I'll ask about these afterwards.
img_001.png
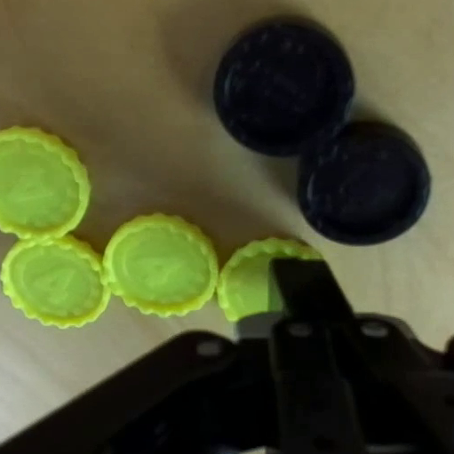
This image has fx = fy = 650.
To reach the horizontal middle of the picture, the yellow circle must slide right.
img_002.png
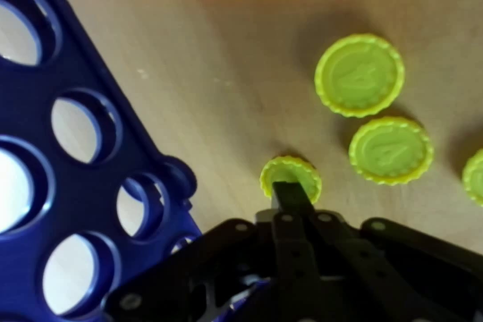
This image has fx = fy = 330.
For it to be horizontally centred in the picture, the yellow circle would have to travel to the left.
